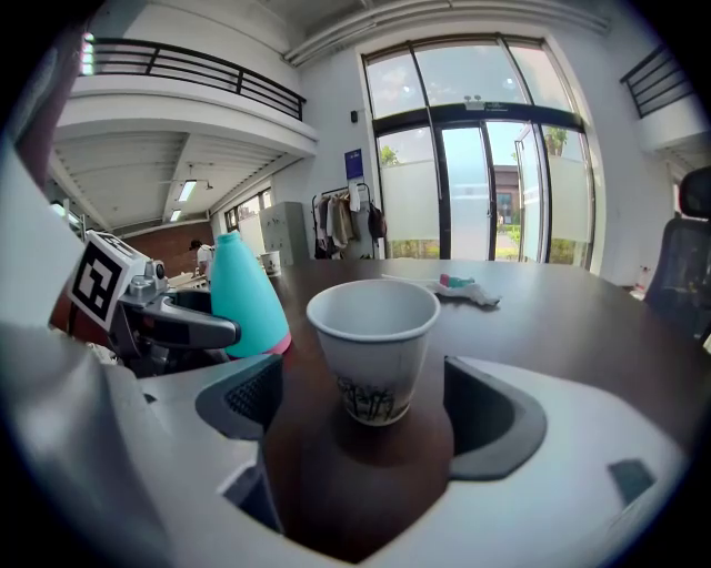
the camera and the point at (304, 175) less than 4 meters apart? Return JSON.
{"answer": true}
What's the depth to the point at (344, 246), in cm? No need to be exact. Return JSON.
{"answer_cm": 260}
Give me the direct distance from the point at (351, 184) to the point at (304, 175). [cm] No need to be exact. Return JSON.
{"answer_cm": 120}
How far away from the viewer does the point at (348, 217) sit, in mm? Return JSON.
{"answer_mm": 2339}
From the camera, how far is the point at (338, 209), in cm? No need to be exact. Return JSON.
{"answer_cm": 219}
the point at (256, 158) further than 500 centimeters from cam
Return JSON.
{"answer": false}
